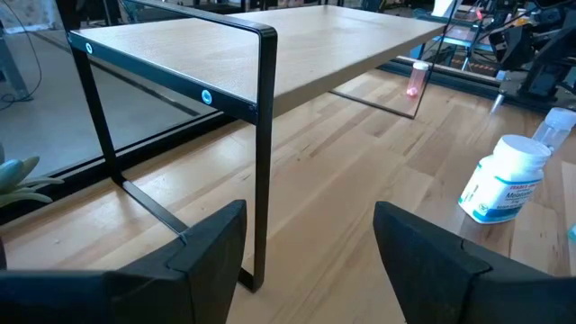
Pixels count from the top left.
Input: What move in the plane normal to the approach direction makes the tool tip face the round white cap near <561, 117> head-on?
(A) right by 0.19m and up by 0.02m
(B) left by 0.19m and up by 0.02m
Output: A
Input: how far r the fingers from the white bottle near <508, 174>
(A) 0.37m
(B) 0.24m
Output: B
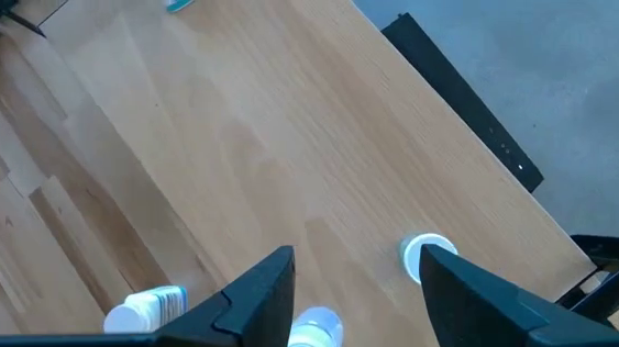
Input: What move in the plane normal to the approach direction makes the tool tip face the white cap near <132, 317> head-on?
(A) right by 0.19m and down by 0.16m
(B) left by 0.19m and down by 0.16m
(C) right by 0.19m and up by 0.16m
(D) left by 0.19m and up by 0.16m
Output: B
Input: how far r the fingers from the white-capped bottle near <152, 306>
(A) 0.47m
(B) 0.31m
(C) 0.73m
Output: B
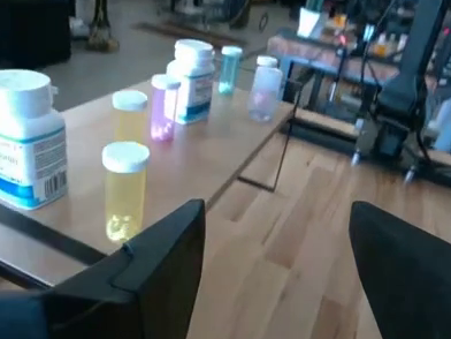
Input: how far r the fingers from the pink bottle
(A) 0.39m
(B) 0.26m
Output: B
